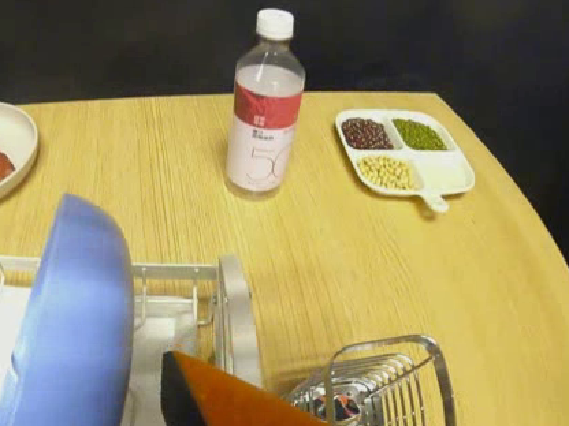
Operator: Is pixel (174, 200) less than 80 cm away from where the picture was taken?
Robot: Yes
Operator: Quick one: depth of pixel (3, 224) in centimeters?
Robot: Maybe 34.3 cm.
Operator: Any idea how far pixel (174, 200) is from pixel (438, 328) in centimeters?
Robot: About 28.0 cm, straight-line.
